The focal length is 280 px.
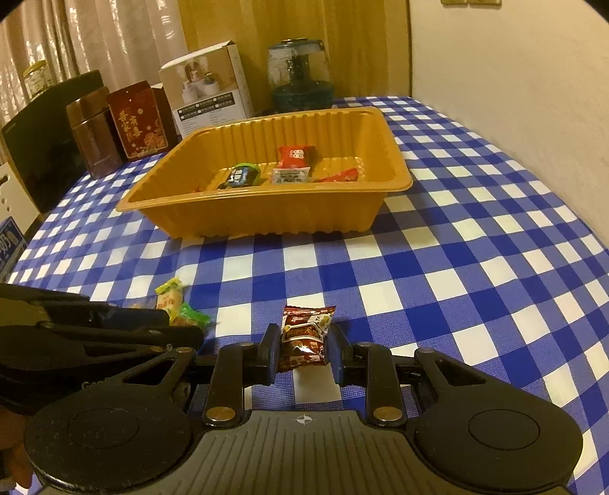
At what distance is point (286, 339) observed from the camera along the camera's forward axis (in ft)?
0.449

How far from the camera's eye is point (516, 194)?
0.271m

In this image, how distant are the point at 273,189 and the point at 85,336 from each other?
160 mm

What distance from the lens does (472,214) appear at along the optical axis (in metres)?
0.255

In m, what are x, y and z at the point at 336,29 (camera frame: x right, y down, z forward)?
(0.070, -0.511, 0.466)

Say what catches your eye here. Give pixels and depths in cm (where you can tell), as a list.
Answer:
- glass jar (299, 76)
- brown-red snack packet (306, 336): 13.9 cm

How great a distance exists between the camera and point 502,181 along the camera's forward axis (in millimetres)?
294

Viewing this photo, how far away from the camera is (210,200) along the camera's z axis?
22.6cm

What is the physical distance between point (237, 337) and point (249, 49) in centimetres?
58.7

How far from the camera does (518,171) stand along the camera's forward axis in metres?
0.302

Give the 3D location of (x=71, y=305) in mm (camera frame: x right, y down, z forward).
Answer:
(-143, 26, 130)

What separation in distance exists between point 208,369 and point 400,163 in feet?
0.674

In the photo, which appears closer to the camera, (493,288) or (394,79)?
(493,288)

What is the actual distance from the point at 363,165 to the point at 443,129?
22.0 centimetres

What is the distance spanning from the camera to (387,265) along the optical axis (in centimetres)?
22.4

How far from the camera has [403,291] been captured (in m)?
0.204

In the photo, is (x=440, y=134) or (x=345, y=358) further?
(x=440, y=134)

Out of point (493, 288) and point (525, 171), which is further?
point (525, 171)
